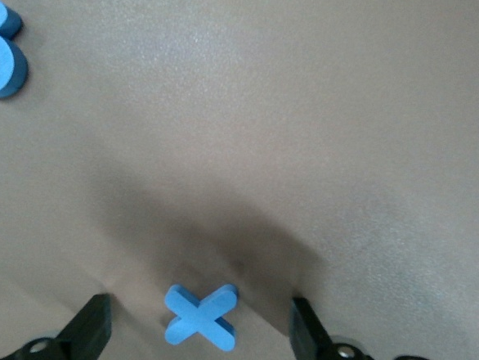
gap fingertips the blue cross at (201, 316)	2.7cm
